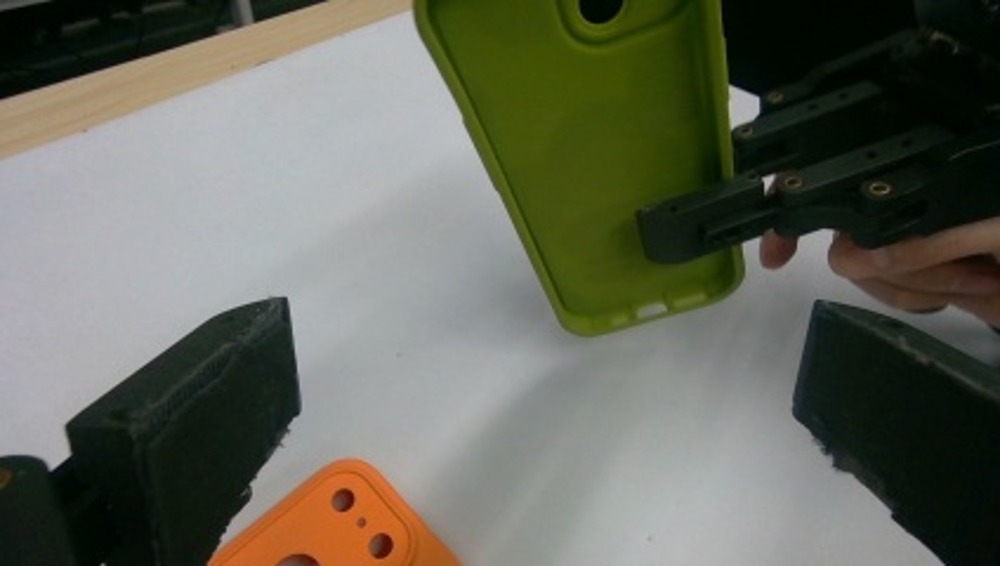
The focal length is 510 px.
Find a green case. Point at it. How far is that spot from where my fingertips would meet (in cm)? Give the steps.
Where the fingertips would meet: pixel (543, 317), depth ≈ 11.4 cm
Green case: pixel (588, 83), depth ≈ 15.3 cm
Ahead = object depth - fingertip depth = 15.3 - 11.4 = 3.9 cm
Right of the fingertips ≈ 1.7 cm
Down from the fingertips ≈ -6.7 cm
Total distance = √(ahead² + right² + down²) = √(3.9² + 1.7² + (-6.7)²) = 7.9 cm
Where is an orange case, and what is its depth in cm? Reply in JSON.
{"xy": [345, 522], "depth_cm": 17.1}
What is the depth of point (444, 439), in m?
0.209
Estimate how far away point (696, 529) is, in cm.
20.1
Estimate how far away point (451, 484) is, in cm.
19.8
